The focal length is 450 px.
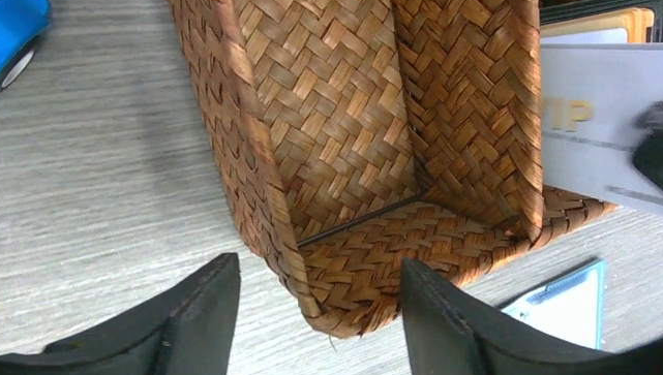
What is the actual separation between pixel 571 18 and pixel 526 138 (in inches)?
2.78

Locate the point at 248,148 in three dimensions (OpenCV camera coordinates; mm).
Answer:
(-24, -11, 131)

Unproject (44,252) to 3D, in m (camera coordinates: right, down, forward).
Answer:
(-0.109, 0.025, 0.167)

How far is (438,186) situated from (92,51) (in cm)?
15.5

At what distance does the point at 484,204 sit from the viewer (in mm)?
189

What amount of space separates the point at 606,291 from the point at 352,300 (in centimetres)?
27.7

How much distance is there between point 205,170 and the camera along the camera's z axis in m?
0.186

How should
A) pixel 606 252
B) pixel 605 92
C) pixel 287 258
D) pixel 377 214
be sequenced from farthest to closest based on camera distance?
pixel 606 252
pixel 377 214
pixel 605 92
pixel 287 258

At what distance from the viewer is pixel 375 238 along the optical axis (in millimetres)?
200

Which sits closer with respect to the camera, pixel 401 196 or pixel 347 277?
pixel 347 277

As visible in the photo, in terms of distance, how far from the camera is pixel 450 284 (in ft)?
0.366

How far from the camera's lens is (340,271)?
0.174 meters

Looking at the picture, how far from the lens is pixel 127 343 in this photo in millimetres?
73

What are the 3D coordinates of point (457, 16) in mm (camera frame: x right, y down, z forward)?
(48, -64, 171)

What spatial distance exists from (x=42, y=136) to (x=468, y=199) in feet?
0.560

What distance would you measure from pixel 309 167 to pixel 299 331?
85 mm

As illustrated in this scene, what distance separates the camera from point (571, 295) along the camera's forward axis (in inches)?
12.10

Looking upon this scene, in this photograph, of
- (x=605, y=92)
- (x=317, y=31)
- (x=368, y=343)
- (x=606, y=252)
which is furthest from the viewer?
(x=606, y=252)

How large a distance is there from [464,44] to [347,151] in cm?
7.0

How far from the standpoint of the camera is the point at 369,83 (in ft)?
0.689

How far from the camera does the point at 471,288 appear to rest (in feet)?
0.890

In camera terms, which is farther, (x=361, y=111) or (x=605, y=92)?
(x=361, y=111)

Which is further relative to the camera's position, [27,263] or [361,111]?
[361,111]
